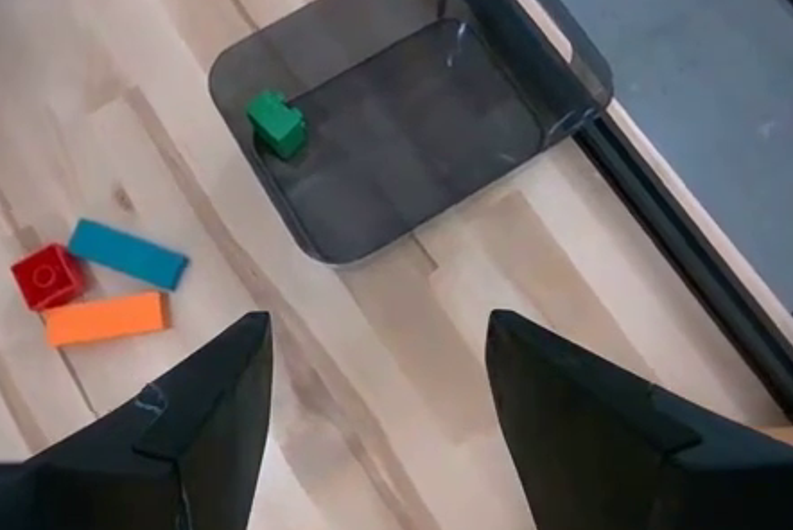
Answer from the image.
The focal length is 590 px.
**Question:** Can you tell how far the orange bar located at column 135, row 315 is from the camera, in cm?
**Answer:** 36.0 cm

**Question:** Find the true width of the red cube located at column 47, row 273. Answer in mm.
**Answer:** 37 mm

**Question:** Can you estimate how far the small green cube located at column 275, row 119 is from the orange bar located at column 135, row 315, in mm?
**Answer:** 149 mm

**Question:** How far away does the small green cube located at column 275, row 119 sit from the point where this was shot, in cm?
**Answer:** 36.0 cm

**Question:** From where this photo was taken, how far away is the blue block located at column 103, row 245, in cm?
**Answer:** 37.0 cm

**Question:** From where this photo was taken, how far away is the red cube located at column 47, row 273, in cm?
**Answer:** 36.2 cm

